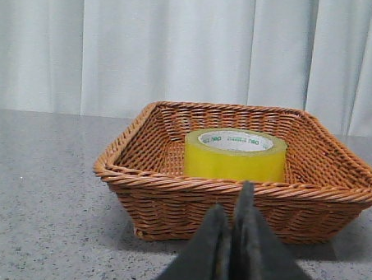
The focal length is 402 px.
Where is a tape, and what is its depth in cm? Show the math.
Pixel: (235, 153)
Opposite edges: (185, 151), (285, 158)
Span in the image = sqrt((285 - 185)^2 + (158 - 151)^2) = 100 px
True span ≈ 10.3 cm
Depth = focal length * true span / span in the image = 402 * 10.3 / 100 = 41.4 cm
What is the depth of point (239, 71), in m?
0.768
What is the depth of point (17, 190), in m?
0.425
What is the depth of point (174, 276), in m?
0.075
